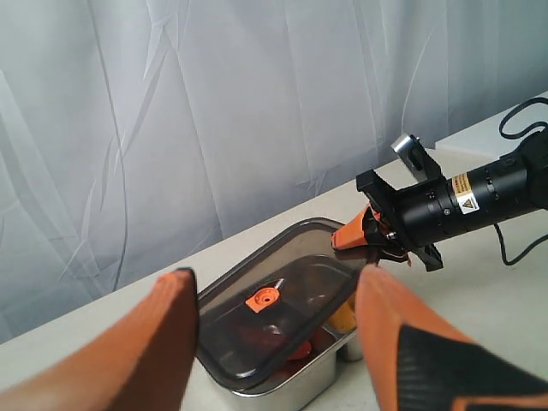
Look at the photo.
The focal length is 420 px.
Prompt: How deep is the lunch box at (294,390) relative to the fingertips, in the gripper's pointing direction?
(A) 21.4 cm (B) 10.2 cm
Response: A

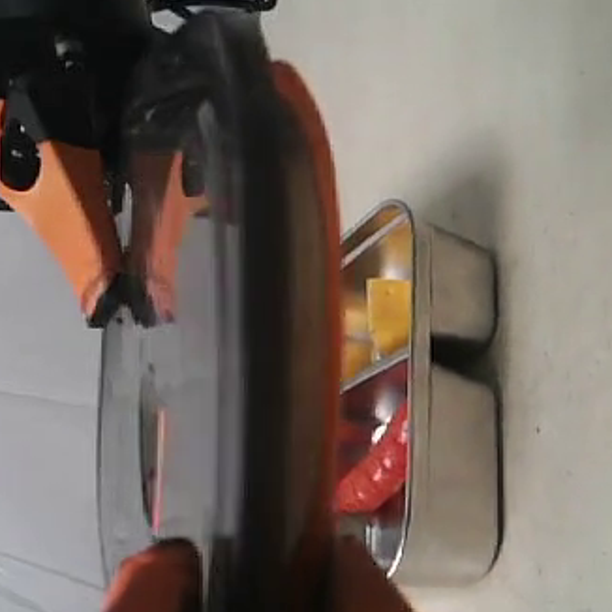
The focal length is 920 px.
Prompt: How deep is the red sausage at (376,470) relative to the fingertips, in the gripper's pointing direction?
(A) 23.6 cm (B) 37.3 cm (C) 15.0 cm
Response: B

